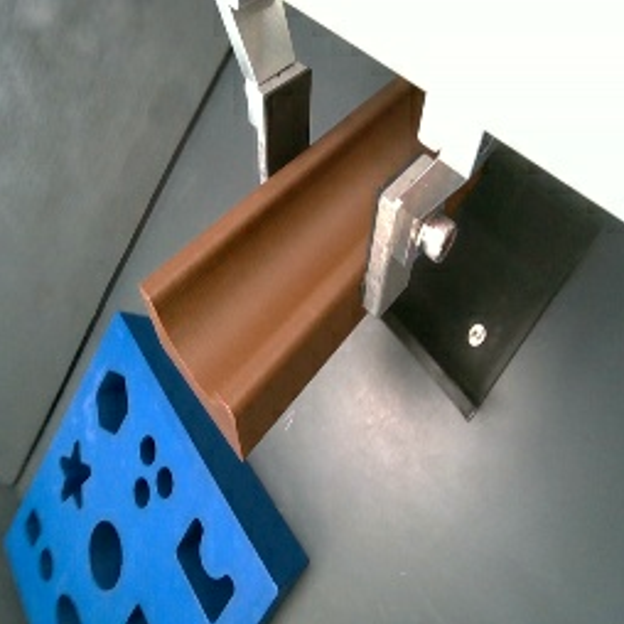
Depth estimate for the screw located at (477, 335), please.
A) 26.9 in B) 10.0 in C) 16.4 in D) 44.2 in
B) 10.0 in
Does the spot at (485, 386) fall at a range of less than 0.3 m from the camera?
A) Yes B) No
A) Yes
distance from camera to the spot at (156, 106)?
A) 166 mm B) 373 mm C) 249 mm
B) 373 mm
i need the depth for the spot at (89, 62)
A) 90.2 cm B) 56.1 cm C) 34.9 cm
C) 34.9 cm
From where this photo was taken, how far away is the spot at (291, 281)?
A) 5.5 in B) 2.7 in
A) 5.5 in
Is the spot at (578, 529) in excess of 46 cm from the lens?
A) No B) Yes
A) No
